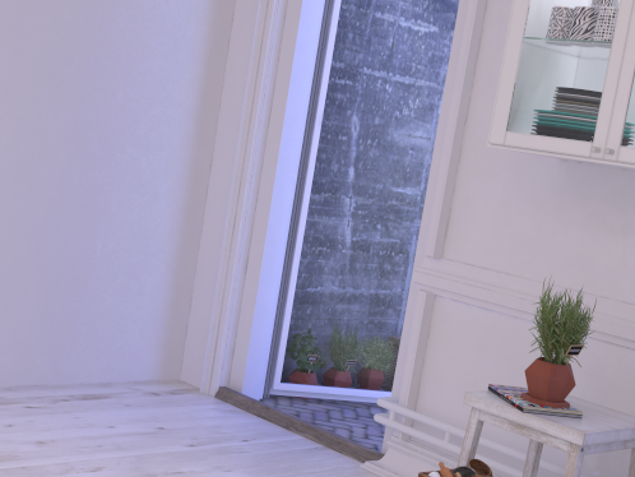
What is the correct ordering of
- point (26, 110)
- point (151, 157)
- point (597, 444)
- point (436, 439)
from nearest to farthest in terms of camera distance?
point (597, 444) < point (436, 439) < point (26, 110) < point (151, 157)

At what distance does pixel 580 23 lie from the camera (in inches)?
129

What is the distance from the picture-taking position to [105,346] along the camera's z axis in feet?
15.8

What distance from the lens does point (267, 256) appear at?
191 inches

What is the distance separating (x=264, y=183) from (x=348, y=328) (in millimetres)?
788

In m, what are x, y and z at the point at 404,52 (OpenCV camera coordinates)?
(0.38, -0.81, 5.02)

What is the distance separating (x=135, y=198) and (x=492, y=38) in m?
1.68

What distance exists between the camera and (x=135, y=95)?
4.69 meters

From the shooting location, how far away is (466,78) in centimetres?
400

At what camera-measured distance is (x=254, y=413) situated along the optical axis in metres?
4.72

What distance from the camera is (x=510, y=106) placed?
11.2 feet

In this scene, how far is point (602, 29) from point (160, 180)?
87.6 inches

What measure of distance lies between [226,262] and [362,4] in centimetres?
126

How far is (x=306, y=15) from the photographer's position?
4.77 meters

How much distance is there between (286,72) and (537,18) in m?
1.62

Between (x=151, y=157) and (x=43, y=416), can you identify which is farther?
(x=151, y=157)

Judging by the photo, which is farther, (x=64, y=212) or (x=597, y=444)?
(x=64, y=212)

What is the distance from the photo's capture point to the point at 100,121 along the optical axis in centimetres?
459

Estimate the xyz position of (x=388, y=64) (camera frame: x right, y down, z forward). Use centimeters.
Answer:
(31, -76, 500)

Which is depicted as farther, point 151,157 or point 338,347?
point 338,347

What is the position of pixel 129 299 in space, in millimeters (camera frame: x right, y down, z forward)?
(-813, 262, 4847)

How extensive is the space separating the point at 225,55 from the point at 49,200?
105 centimetres

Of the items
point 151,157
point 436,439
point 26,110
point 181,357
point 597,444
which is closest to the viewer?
point 597,444
